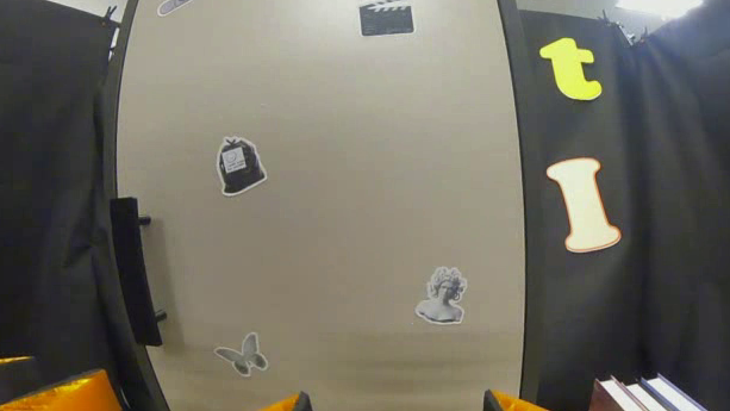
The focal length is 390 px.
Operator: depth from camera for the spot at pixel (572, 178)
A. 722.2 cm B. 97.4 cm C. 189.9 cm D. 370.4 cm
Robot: B
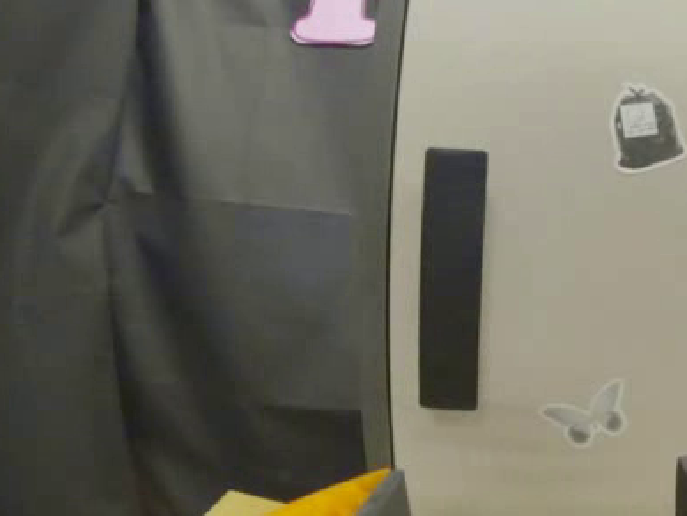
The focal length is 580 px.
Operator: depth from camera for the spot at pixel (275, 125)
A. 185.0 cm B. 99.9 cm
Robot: B
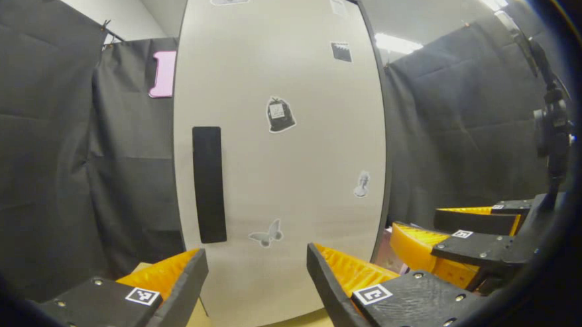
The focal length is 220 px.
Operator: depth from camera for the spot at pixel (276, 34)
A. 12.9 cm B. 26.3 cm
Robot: B
